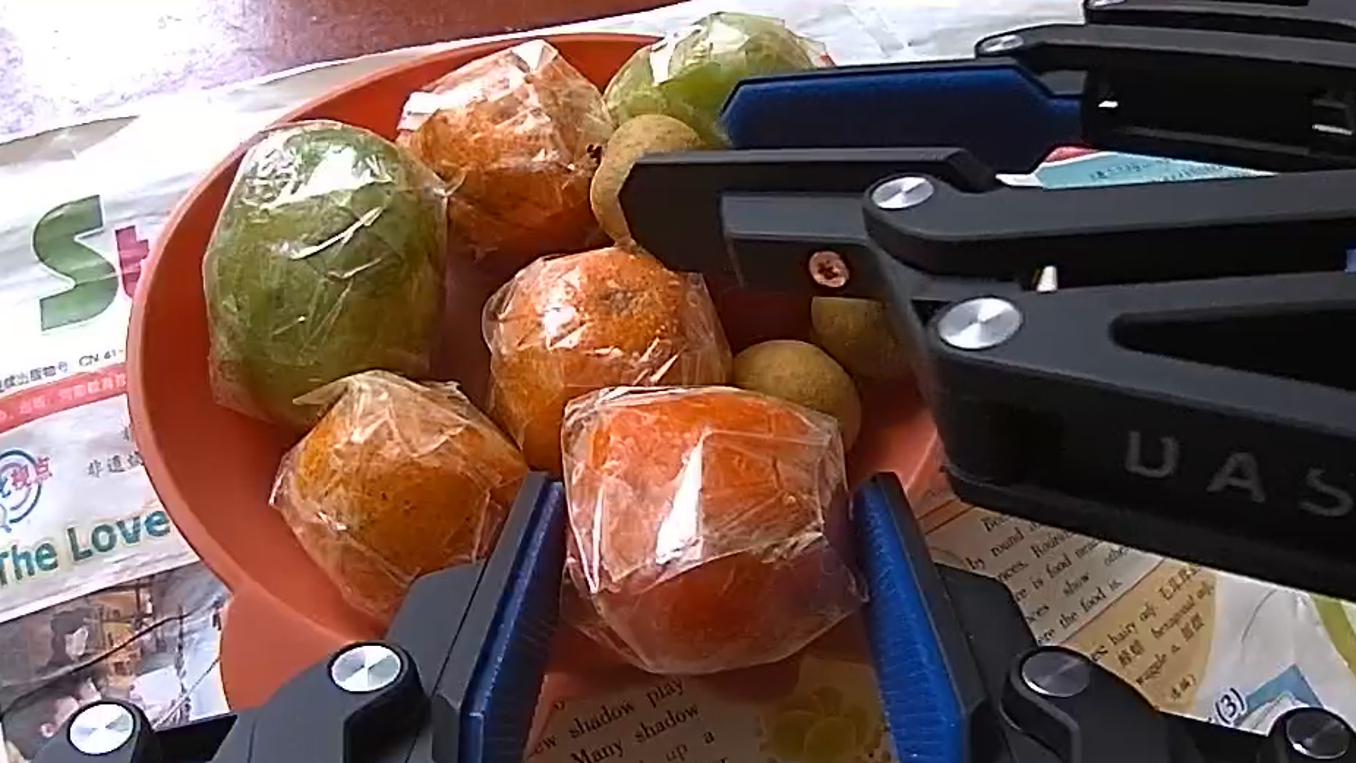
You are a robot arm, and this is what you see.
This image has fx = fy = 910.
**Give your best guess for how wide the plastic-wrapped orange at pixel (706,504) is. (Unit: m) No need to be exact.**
0.03 m, roughly.

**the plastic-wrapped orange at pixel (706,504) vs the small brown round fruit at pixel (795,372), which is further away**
The small brown round fruit is the more distant one.

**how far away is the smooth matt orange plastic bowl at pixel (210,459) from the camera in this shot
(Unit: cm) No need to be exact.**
Estimated at 13 cm.

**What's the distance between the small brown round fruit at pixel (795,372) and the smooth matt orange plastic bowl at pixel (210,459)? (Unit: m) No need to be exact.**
I get 0.10 m.

